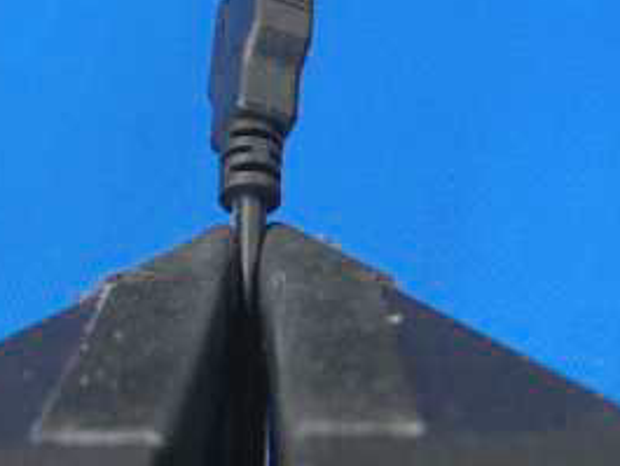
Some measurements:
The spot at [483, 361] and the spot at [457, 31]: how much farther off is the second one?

~22.5 cm

